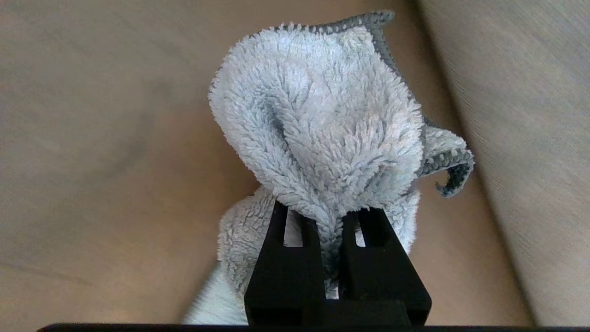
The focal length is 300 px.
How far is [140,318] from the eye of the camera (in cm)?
18.1

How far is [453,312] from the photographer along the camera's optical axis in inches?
10.59

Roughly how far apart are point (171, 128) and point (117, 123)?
3.1cm

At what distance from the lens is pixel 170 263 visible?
188 millimetres

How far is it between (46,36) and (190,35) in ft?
0.25

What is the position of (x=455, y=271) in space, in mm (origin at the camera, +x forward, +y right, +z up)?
(260, 138, -88)

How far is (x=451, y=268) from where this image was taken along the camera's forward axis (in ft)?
0.85

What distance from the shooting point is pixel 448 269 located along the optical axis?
0.26 meters

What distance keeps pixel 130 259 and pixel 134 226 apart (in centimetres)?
2.0

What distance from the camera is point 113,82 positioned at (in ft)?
0.58

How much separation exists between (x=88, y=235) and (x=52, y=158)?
0.05 meters

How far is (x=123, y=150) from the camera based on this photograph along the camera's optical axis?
0.588 ft

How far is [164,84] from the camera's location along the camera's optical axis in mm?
183

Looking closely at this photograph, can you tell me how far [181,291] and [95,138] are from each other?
10.7 centimetres

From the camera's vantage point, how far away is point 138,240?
0.598ft

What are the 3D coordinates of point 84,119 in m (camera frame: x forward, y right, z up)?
(0.170, -0.122, 0.029)

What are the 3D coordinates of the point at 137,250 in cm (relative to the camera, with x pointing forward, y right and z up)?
(18.2, -9.7, -4.9)
